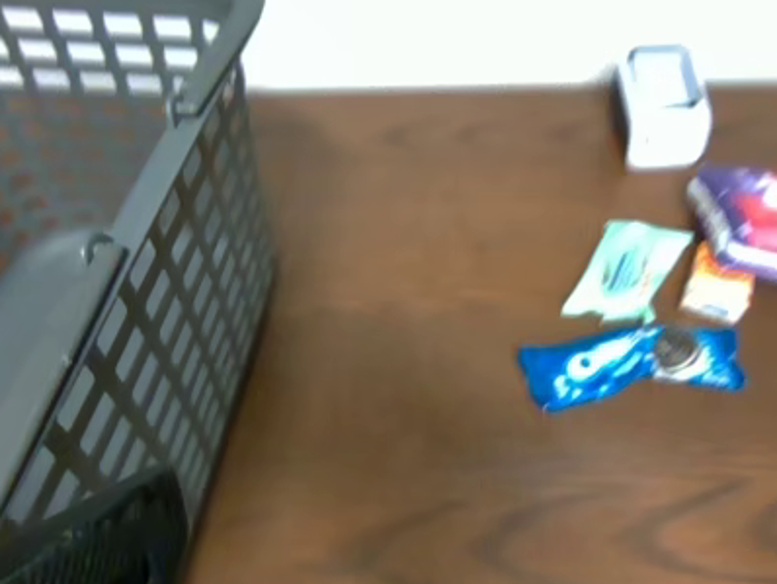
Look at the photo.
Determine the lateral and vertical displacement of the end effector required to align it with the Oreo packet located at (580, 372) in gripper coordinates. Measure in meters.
right 0.081 meters, down 0.227 meters
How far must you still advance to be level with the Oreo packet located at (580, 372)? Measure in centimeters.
roughly 36.5 centimeters
